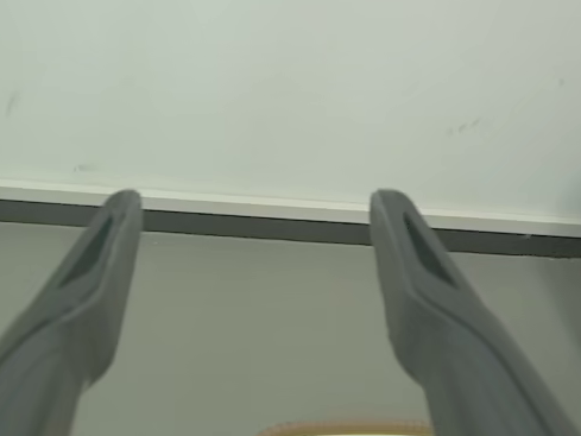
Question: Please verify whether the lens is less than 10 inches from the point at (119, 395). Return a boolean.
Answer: False

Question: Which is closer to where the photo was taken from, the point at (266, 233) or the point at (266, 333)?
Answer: The point at (266, 333)

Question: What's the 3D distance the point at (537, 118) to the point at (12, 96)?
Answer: 26.2 inches

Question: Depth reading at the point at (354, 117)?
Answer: 28.7 inches

